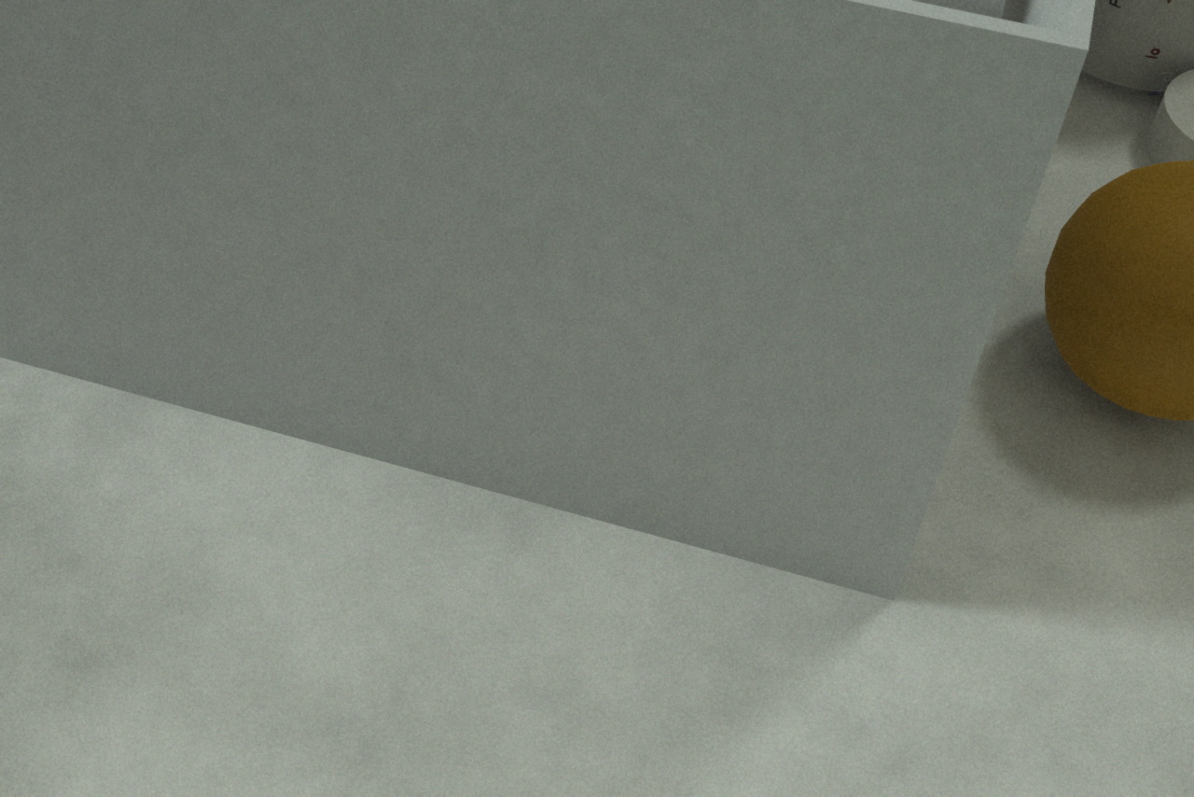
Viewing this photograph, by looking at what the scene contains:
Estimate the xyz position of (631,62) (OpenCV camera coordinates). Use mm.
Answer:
(7, -64, 283)

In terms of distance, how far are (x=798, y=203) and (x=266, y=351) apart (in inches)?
6.12

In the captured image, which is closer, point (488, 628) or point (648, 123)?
point (648, 123)

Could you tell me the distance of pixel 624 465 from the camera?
373mm

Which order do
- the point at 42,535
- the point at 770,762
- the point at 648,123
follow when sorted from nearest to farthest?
1. the point at 648,123
2. the point at 770,762
3. the point at 42,535

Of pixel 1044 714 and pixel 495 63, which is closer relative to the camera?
pixel 495 63

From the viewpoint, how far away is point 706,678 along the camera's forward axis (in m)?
0.364

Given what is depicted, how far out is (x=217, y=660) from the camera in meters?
0.361

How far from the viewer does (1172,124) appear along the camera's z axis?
0.488 meters

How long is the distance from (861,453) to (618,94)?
0.107 m

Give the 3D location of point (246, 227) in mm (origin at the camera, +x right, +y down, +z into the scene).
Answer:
(-83, -41, 350)

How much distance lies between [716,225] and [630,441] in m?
0.077

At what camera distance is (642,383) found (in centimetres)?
34.9

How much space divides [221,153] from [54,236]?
0.067 m

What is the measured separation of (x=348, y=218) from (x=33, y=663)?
0.133m

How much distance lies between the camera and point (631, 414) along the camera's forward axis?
0.358 meters

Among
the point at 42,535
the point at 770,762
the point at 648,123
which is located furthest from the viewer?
the point at 42,535

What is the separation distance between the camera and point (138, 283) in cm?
37.8

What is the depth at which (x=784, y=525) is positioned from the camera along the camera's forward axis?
372 mm

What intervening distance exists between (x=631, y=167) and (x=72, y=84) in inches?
5.15

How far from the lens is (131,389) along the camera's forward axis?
0.414 meters

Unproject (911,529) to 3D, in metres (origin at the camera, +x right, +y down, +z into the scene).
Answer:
(0.076, 0.032, 0.359)
